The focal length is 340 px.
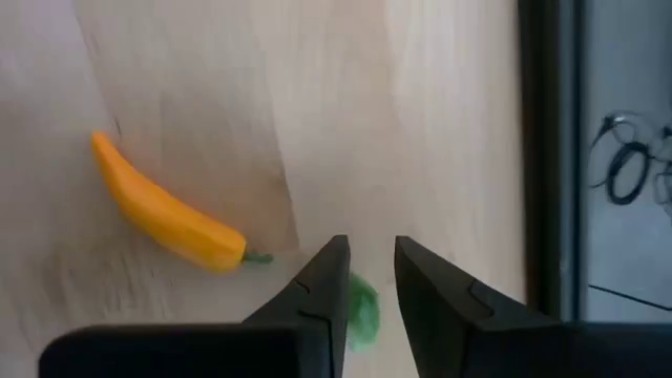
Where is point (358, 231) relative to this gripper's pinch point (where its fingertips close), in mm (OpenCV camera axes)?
(-3, -3, 19)

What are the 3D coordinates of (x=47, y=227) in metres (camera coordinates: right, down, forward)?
(-0.080, 0.010, 0.092)

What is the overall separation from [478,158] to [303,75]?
81 mm

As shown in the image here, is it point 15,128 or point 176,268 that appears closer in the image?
point 15,128

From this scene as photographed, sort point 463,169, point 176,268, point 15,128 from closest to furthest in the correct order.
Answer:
point 15,128, point 176,268, point 463,169

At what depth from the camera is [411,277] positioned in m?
0.087

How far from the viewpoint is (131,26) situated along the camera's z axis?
9.1 centimetres

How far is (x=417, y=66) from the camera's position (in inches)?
4.94

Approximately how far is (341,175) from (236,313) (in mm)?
60

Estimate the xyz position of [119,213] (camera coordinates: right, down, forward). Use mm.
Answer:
(-64, 7, 98)

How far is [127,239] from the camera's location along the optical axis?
10.0 centimetres

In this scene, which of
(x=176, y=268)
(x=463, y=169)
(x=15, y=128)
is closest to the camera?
(x=15, y=128)

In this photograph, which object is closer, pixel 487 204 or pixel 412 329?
pixel 412 329

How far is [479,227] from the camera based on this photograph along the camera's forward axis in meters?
0.151

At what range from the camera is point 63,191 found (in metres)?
0.092

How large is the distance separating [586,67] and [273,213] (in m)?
0.141

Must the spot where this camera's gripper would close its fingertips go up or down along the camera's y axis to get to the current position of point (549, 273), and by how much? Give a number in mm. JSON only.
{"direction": "down", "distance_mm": 21}

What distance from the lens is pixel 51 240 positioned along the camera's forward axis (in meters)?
0.093

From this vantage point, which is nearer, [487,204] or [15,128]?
[15,128]

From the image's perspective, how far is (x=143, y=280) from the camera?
4.09 inches

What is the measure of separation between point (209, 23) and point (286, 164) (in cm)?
4.7

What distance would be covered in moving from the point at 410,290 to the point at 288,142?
0.197ft

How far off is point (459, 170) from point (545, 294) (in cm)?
8.5

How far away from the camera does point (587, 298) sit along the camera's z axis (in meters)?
0.169

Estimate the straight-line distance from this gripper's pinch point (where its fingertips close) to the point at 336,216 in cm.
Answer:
2.1

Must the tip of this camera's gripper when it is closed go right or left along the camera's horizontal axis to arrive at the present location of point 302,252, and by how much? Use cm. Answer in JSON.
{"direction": "left", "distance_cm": 2.3}

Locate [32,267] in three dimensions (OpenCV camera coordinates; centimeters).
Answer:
(-8.4, 2.1, 9.3)
